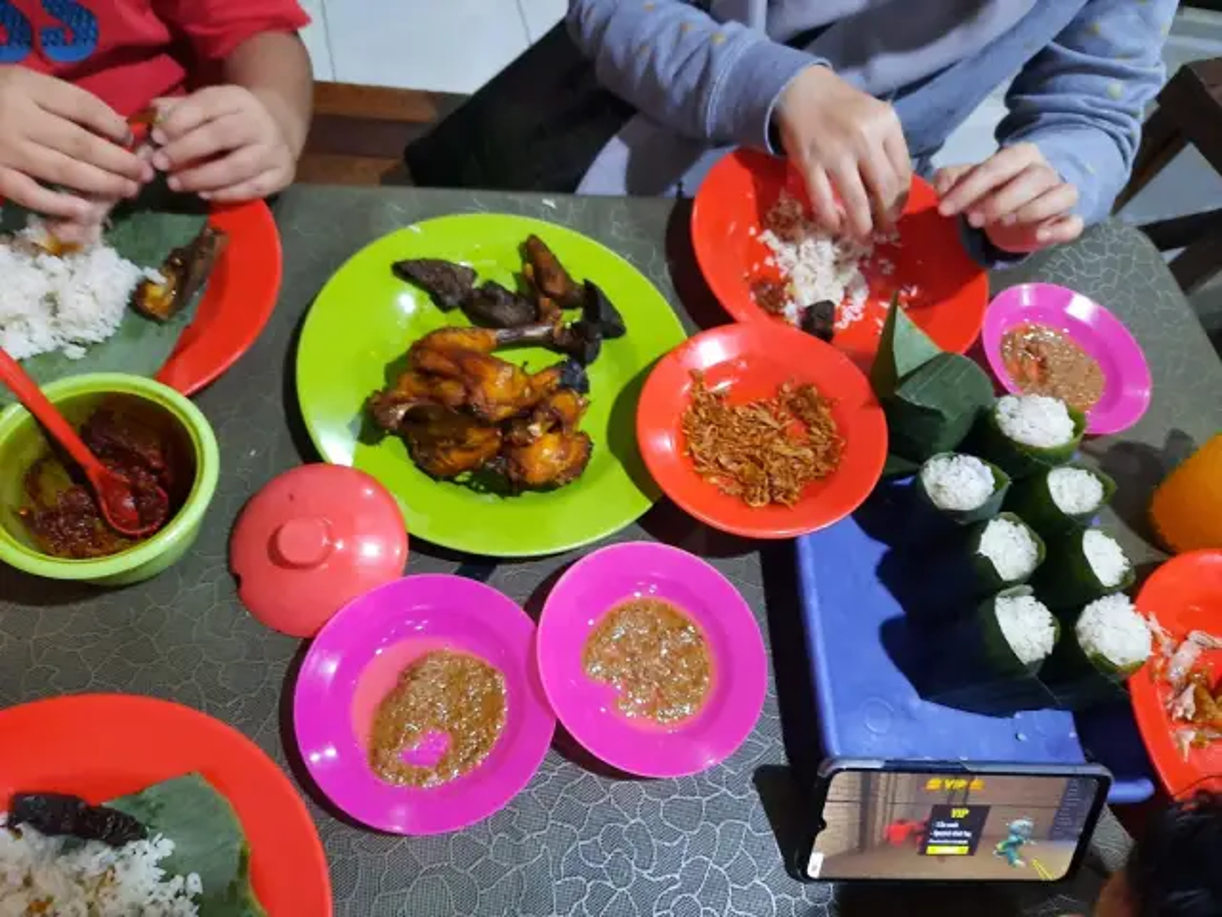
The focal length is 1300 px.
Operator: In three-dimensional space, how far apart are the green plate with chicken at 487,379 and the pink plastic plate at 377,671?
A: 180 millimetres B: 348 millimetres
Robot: A
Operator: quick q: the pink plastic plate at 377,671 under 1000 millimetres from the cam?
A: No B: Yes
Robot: B
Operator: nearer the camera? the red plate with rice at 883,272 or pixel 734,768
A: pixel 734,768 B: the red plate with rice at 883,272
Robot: A
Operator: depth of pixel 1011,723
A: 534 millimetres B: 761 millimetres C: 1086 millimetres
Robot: B
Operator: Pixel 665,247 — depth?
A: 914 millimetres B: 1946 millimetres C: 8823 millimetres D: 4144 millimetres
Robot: A
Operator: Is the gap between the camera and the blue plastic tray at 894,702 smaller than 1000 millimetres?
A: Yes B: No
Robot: A
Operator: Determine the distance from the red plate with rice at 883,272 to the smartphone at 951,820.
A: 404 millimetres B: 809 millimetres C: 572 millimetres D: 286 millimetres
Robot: A
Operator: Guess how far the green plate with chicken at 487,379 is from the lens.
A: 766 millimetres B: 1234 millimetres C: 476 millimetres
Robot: A
